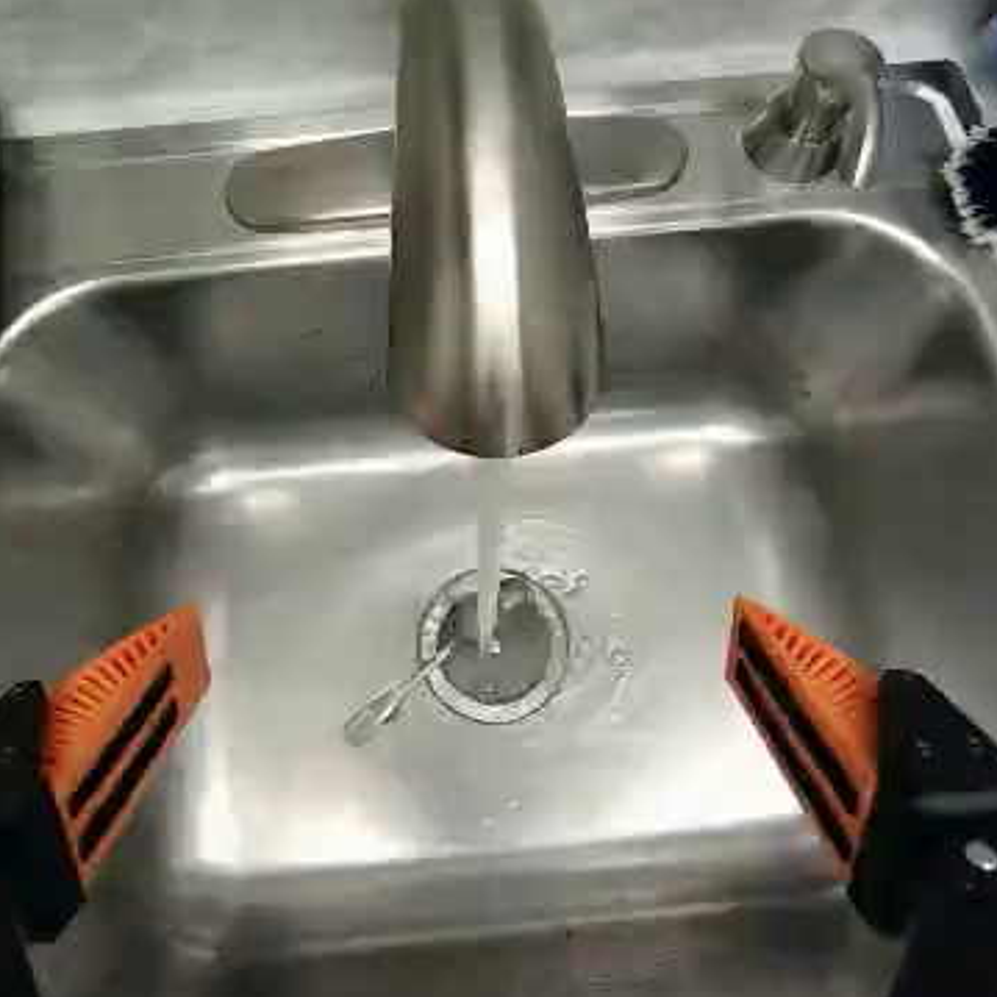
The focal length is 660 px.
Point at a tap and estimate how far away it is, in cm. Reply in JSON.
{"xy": [492, 245], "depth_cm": 13.5}
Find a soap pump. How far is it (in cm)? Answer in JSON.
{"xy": [817, 109], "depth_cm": 34.4}
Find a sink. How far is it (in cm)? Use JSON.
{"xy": [340, 545], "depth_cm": 52.4}
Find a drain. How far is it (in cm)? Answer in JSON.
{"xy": [509, 654], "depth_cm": 51.0}
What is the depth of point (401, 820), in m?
0.470
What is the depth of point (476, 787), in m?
0.479
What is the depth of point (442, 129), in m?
0.138
